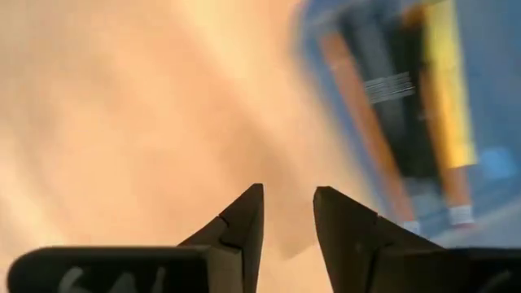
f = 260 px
Is the arm lined up on the orange pencil located at column 357, row 97, give or take 30 mm? Write 1 for yes and 0 for no.
Answer:
0
Estimate the left/right move needed to align the gripper with the yellow marker located at column 447, row 89. Answer in millimetres.
Answer:
Right 132 mm
How far must I push the gripper forward so the fingertips line up with the orange pencil located at column 357, row 97, in millimetres?
Answer:
116 mm
Vertical offset of the yellow marker located at column 447, row 89 w.r.t. gripper axis, end-effector frame. Answer in millimetres.
Answer:
Up 26 mm
What's the along-axis gap between the gripper tips and the yellow marker located at column 447, row 89, in millimetres?
Answer:
109 mm
